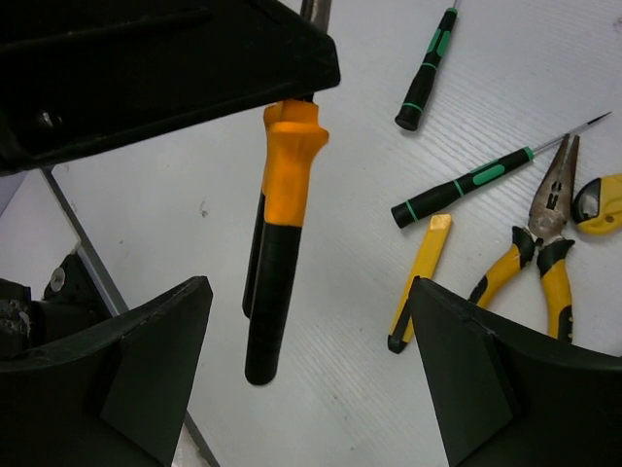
hanging handles pixel: 283,215
farthest of the spot at 59,123 and the spot at 620,215: the spot at 620,215
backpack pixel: no backpack in this image
the spot at 601,333 distance from lens: 21.6 cm
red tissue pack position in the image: not in the image
